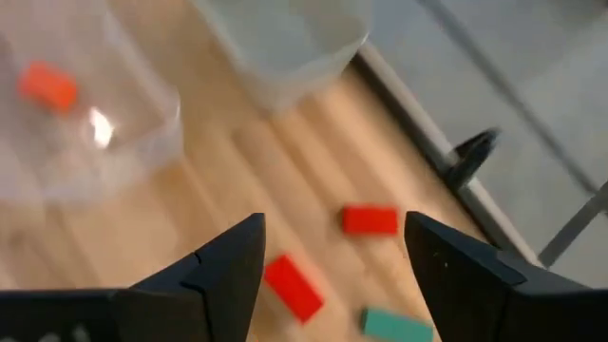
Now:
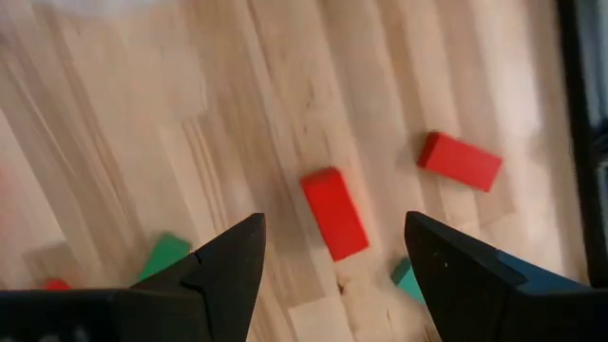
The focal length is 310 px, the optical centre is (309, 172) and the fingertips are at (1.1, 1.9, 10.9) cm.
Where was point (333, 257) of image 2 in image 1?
[301, 320]
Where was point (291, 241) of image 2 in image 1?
[267, 325]
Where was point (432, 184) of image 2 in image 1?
[361, 246]
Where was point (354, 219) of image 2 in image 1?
[306, 284]
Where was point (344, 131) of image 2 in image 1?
[282, 226]
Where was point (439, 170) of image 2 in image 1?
[357, 230]
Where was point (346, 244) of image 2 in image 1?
[306, 306]
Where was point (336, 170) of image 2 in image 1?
[286, 256]
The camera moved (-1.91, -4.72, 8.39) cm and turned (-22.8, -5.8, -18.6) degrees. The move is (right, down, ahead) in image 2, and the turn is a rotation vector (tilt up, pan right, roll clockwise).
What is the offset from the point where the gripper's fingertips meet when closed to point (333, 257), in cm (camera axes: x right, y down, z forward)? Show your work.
Match in image 1: (301, 320)
Lens distortion: small
Without the rotation = (301, 320) rotated by (22.8, 5.8, 18.6) degrees = (308, 184)
Disparity in y = 184 − 257 = -73 px
Pixels from centre = 184 − 172 = 12 px
Depth = (focal length × move down − pixels from centre × move ahead) / disparity = (310 × (-4.72) − 12 × 8.39) / (-73) = (-1463.2 − 100.68) / (-73) = -1563.88 / (-73) = 21.4 cm
Right of the camera = (x − centre x) × depth / focal length = (333 − 309) × 21.4 / 310 = 1.7 cm
Down from the camera = (y − centre y) × depth / focal length = (257 − 172) × 21.4 / 310 = 5.9 cm
Offset = (right, down, depth) − fingertips = (1.7, 5.9, 21.4) − (1.1, 1.9, 10.9) = (0.6, 4.0, 10.5) cm
Would the fingertips close on that exact spot? no
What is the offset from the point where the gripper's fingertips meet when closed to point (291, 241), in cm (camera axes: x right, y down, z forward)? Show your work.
Match in image 1: (267, 325)
Lens distortion: small
Without the rotation = (267, 325) rotated by (22.8, 5.8, 18.6) degrees = (278, 178)
Disparity in y = 178 − 241 = -63 px
Pixels from centre = 178 − 172 = 6 px
Depth = (focal length × move down − pixels from centre × move ahead) / disparity = (310 × (-4.72) − 6 × 8.39) / (-63) = (-1463.2 − 50.34) / (-63) = -1513.54 / (-63) = 24.0 cm
Right of the camera = (x − centre x) × depth / focal length = (291 − 309) × 24.0 / 310 = -1.4 cm
Down from the camera = (y − centre y) × depth / focal length = (241 − 172) × 24.0 / 310 = 5.3 cm
Offset = (right, down, depth) − fingertips = (-1.4, 5.3, 24.0) − (1.1, 1.9, 10.9) = (-2.5, 3.4, 13.1) cm
Would the fingertips close on that exact spot? no
